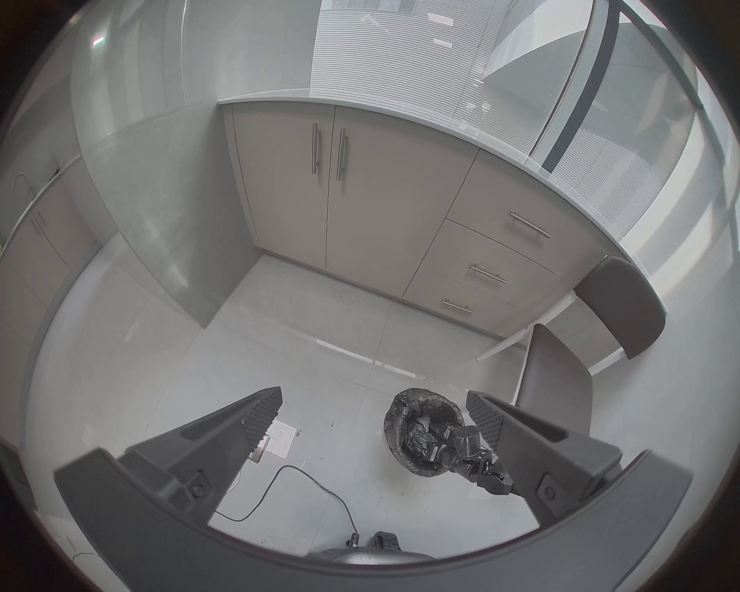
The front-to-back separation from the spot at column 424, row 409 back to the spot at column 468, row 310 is 271 millimeters.
